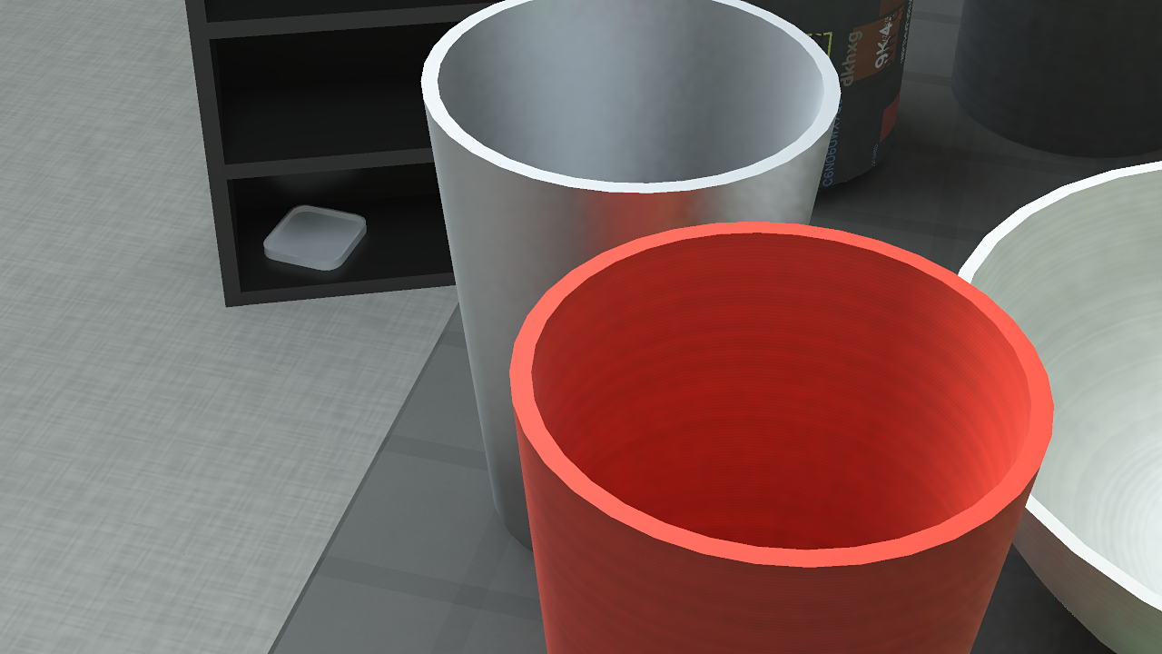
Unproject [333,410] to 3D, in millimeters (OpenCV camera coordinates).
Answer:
(-244, 82, 1753)

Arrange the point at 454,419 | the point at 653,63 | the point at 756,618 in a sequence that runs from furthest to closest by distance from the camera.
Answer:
the point at 454,419 > the point at 653,63 > the point at 756,618

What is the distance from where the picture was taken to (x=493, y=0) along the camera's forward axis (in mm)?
1726

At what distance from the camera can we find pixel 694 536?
221mm

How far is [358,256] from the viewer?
1.929m

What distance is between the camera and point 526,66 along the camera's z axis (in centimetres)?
36.1

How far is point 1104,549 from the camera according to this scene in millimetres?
374

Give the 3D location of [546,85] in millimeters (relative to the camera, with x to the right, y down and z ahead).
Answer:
(-7, -50, 366)

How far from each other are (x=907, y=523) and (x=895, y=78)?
219 mm

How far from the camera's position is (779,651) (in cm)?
22.9

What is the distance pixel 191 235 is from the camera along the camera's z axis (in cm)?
198.6

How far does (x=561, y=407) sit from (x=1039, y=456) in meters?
0.071

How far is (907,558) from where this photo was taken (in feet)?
0.719

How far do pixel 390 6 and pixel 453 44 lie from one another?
1.404 meters

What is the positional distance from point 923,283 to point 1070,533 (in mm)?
68

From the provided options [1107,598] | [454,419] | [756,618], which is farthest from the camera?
[454,419]

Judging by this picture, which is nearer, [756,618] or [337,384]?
[756,618]

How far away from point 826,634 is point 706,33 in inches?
6.54

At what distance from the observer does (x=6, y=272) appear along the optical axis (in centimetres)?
192.7

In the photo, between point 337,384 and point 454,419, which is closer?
point 454,419

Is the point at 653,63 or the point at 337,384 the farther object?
the point at 337,384

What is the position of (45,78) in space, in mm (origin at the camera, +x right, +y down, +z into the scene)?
(-678, -315, 2256)

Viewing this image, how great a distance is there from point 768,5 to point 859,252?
0.617 feet
